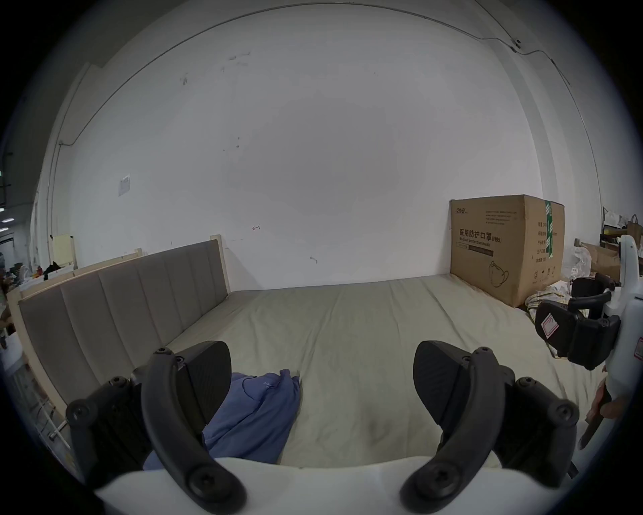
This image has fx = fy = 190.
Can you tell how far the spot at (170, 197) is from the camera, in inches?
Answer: 41.7 in
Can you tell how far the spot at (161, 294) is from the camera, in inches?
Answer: 22.3 in
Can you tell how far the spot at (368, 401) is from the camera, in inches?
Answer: 13.2 in
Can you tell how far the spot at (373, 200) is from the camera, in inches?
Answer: 41.4 in
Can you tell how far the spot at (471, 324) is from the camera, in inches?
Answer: 20.7 in
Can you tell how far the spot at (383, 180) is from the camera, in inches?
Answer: 40.5 in
